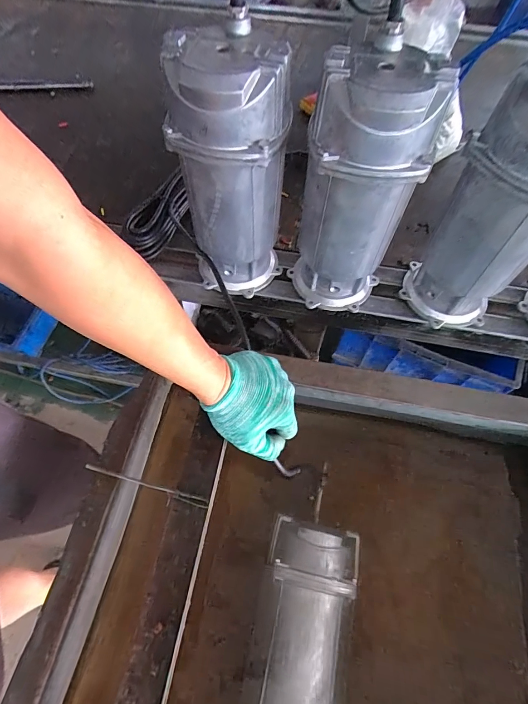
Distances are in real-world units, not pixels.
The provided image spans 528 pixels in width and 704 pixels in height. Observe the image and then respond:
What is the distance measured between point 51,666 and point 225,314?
48.7 cm

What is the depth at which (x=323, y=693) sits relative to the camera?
1.365 feet

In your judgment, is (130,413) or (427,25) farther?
(427,25)

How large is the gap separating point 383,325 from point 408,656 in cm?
42.4

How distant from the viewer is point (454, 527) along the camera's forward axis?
0.476 metres

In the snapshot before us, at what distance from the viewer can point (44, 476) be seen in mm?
594

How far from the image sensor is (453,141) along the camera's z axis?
69.6cm

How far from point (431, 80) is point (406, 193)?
0.097 metres

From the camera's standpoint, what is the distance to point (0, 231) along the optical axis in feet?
0.649

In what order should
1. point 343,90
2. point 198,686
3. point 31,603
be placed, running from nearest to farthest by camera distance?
1. point 343,90
2. point 198,686
3. point 31,603

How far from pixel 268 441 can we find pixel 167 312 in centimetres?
19.1

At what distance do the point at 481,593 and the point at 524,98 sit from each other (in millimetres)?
544

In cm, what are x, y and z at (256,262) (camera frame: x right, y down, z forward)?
(-1.1, -13.2, 53.3)

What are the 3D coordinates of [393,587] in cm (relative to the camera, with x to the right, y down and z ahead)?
(16.3, 29.5, 45.3)

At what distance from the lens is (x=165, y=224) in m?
0.606

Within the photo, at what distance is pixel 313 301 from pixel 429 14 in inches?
19.86

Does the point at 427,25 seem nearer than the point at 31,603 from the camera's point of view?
Yes

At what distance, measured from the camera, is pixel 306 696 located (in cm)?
41.0

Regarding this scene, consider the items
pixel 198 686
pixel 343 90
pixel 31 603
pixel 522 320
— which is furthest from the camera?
pixel 31 603

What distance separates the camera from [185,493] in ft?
1.387

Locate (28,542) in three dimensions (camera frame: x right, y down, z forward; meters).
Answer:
(-0.713, 0.576, 1.096)

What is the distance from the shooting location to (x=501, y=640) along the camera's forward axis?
0.428m

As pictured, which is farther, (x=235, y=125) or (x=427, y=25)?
(x=427, y=25)
